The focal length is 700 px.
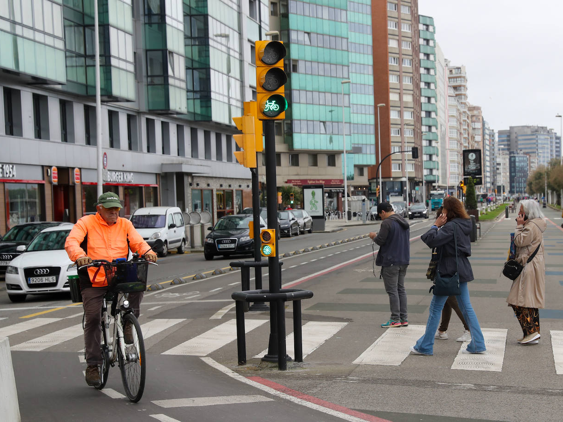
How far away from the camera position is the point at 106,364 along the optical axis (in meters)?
6.42

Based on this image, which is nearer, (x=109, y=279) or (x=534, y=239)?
(x=109, y=279)

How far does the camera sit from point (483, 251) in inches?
955

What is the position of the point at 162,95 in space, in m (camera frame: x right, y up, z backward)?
(-7.06, 6.88, -41.86)

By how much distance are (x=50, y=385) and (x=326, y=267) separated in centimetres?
1311

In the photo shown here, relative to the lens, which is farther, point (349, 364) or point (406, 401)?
point (349, 364)

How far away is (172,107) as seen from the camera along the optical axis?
1668 inches

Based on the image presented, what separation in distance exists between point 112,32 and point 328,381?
3346 centimetres

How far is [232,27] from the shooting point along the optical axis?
52731mm

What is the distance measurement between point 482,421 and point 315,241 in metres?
28.9

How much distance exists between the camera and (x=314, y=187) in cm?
4623

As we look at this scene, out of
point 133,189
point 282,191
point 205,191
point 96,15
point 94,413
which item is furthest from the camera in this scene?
point 282,191

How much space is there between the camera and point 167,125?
44.7m

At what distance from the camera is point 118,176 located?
38.3 m

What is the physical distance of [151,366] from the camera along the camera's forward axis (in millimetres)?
7758

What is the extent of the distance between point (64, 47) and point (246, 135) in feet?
79.9

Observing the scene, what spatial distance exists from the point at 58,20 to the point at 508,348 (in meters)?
29.4

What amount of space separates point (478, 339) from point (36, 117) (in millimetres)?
28558

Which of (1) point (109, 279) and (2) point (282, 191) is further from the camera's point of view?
(2) point (282, 191)

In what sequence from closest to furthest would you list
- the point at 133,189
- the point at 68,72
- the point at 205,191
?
the point at 68,72, the point at 133,189, the point at 205,191

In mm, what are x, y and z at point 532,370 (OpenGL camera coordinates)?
(2567, -1630, -7152)

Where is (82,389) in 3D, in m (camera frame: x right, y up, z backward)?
(-1.90, -1.71, -6.71)

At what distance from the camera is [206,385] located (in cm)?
675
